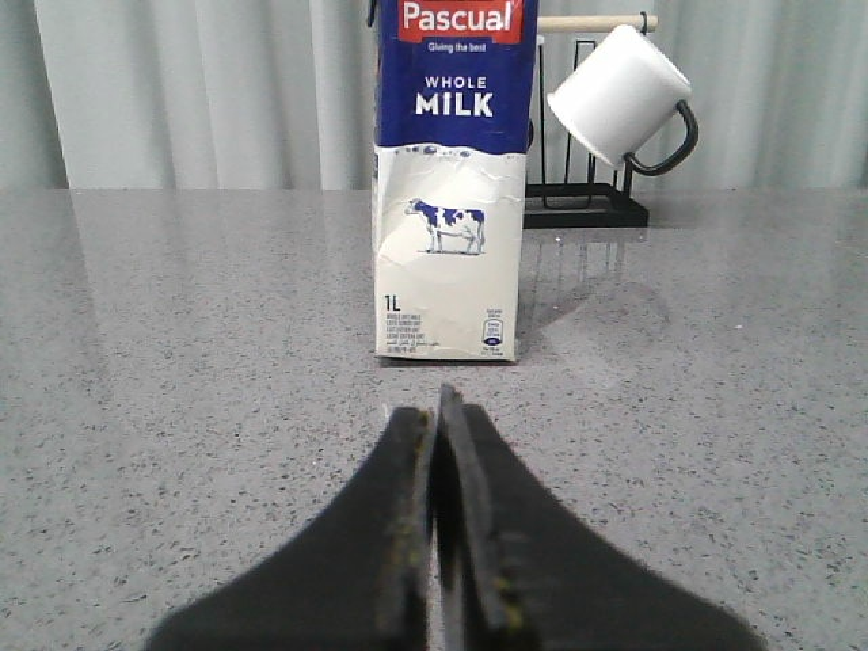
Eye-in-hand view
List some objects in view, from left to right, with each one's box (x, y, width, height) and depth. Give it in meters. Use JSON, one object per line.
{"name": "blue white milk carton", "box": [372, 0, 165, 361], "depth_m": 0.302}
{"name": "black mug rack", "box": [524, 38, 124, 191], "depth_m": 0.687}
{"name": "white mug", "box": [547, 24, 151, 152], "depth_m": 0.532}

